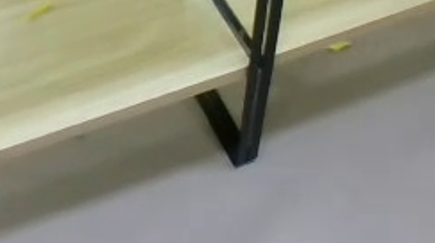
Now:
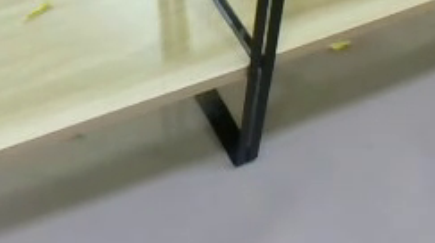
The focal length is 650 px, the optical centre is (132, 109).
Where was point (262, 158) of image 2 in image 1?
[262, 158]
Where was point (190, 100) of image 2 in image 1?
[191, 101]
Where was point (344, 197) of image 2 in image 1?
[344, 197]
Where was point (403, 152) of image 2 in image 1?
[403, 153]
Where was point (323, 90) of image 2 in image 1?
[323, 90]
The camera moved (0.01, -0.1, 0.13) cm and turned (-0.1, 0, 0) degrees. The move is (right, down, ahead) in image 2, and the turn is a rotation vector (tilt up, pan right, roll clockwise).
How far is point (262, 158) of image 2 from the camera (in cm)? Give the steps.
Match in image 1: (262, 158)
Lens distortion: small
Without the rotation = (262, 158) rotated by (0.1, 0, 0) degrees = (262, 157)
Shift in y = 157 - 158 = -1 px, too small to triangulate
Depth ~ 64.1 cm
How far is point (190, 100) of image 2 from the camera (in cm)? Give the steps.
Match in image 1: (191, 101)
Lens distortion: small
Without the rotation = (191, 101) rotated by (0.1, 0, 0) degrees = (191, 100)
Shift in x = 191 - 190 = 1 px, too small to triangulate
Depth ~ 68.5 cm
